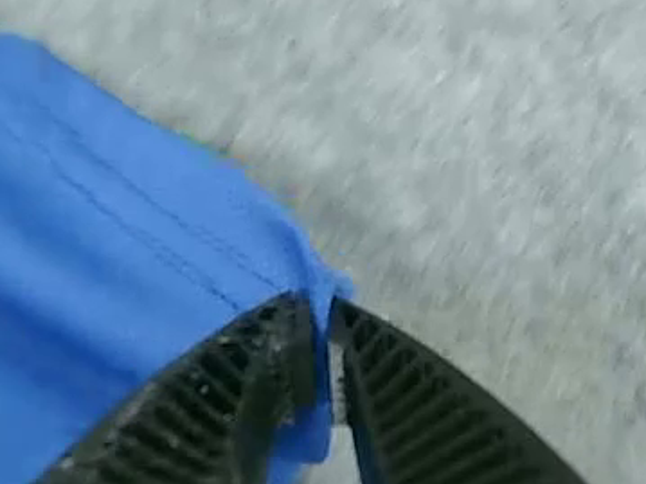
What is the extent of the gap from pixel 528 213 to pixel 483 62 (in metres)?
0.043

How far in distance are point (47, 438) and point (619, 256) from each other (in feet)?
0.515

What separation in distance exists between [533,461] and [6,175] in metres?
0.115

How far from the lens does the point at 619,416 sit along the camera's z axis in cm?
23.1

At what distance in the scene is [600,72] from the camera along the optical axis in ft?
0.744

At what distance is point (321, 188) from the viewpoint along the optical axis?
0.203 m

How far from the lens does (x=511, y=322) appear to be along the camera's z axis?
22.0 centimetres

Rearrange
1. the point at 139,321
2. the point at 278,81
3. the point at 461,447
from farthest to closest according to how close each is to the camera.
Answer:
the point at 278,81, the point at 139,321, the point at 461,447

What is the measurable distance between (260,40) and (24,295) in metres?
0.081

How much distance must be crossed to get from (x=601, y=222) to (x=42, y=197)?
15.0 cm

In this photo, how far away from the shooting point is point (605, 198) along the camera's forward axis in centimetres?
22.9

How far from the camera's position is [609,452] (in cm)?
22.9

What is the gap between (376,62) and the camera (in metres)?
0.206

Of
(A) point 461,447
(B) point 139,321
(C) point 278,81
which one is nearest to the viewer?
(A) point 461,447

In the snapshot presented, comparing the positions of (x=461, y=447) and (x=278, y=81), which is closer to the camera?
(x=461, y=447)

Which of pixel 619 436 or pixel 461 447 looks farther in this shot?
pixel 619 436

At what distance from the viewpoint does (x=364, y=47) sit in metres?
0.205

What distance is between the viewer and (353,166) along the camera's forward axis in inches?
8.08

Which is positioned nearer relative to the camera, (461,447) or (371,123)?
(461,447)

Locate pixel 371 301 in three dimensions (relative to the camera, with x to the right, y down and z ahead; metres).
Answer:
(0.012, 0.015, 0.207)

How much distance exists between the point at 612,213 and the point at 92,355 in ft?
0.482

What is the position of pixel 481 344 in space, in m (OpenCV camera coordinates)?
(0.042, 0.027, 0.217)

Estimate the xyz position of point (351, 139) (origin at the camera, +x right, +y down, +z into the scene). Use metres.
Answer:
(0.007, -0.026, 0.205)
